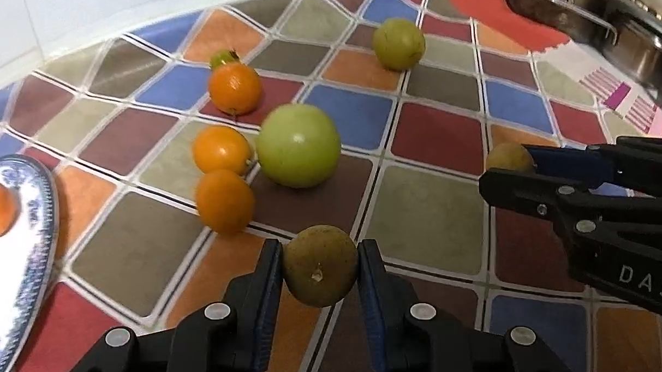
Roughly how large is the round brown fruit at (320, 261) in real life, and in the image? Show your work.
True size ≈ 2.7 cm
Edge pixels: (320, 225), (320, 307)
Apparent size = 307 - 225 = 82 px
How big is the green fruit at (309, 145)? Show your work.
True size ≈ 4.6 cm
Edge pixels: (256, 145), (340, 145)
Apparent size = 340 - 256 = 84 px
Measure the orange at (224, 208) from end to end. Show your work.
True size ≈ 3.3 cm
Edge pixels: (224, 169), (224, 234)
Apparent size = 234 - 169 = 65 px
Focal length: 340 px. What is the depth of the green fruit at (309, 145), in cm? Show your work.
Distance = focal length · true size / apparent size = 340 · 4.6 / 84 = 18.6 cm
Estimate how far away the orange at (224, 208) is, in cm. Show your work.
Distance = focal length · true size / apparent size = 340 · 3.3 / 65 = 17.3 cm
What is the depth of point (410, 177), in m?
0.203
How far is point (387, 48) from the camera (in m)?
0.276
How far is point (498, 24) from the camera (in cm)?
40.7
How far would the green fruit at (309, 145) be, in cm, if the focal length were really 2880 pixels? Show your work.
Distance = focal length · true size / apparent size = 2880 · 4.6 / 84 = 157.7 cm
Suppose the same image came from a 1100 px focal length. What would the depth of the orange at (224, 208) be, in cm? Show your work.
Distance = focal length · true size / apparent size = 1100 · 3.3 / 65 = 55.8 cm
